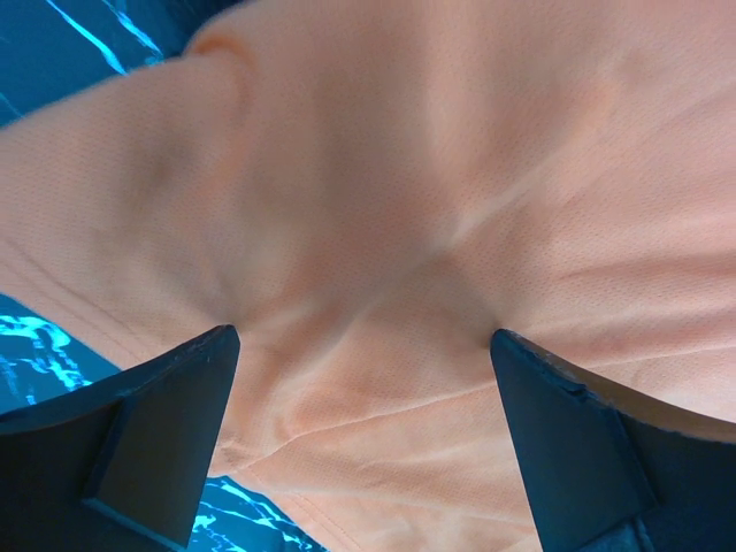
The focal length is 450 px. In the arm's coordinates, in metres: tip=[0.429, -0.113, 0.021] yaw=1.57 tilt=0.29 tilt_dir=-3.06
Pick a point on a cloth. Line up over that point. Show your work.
Cloth: pixel (372, 184)
Spot straight below the gripper: (364, 325)
Gap right in the image: about 0.002 m
Gap up in the image: about 0.052 m
Image right, in the arm's axes = (cos(yaw), sin(yaw)) = (cos(1.57), sin(1.57)) = (0.001, 1.000)
Image up, in the arm's axes = (-sin(yaw), cos(yaw)) = (-1.000, 0.001)
Move = gap right * image right + gap up * image up = 0.002 * (0.001, 1.000) + 0.052 * (-1.000, 0.001) = (-0.052, 0.002) m
Goal = tip + move = (0.429, -0.113) + (-0.052, 0.002) = (0.377, -0.111) m
Distance to move = sqrt((-0.052)^2 + 0.002^2) = 0.052 m
Already lined up (within 0.02 m)? 0.052 >= 0.02, so no
